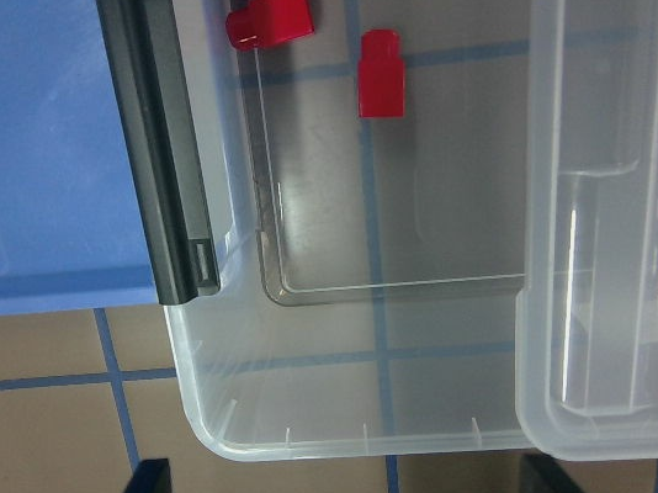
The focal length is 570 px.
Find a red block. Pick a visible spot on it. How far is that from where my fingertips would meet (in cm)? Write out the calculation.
Where the fingertips would meet: pixel (342, 468), depth ≈ 16.0 cm
Red block: pixel (381, 69), depth ≈ 37.7 cm
Ahead = object depth − fingertip depth = 37.7 − 16.0 = 21.7 cm
Right of the fingertips ≈ 4.3 cm
Down from the fingertips ≈ -18.6 cm
Distance = √(ahead² + right² + down²) = √(21.7² + 4.3² + (-18.6)²) = 28.9 cm
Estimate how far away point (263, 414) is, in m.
0.349
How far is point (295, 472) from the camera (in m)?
0.530
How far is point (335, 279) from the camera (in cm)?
46.7
